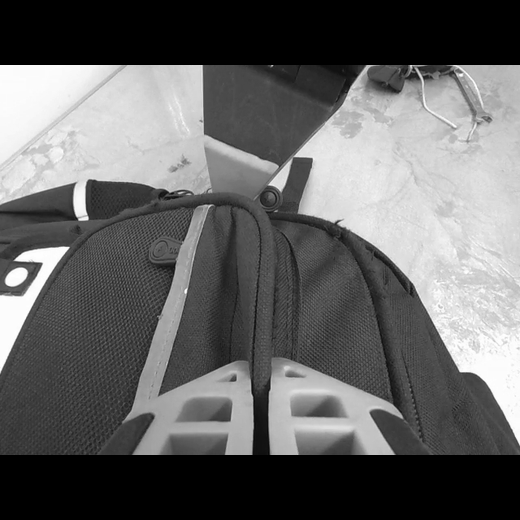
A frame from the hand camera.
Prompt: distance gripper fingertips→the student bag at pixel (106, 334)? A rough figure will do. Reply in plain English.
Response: Close to 69 mm.

